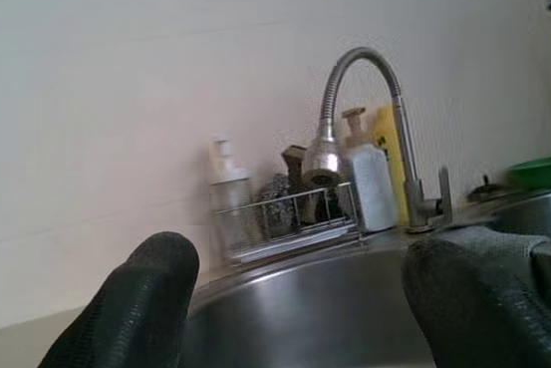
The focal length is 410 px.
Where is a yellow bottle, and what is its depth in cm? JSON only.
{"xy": [385, 130], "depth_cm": 64.7}
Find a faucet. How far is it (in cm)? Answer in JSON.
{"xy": [323, 165], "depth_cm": 38.1}
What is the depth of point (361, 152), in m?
0.610
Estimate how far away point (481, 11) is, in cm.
80.4
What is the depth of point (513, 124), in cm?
80.9
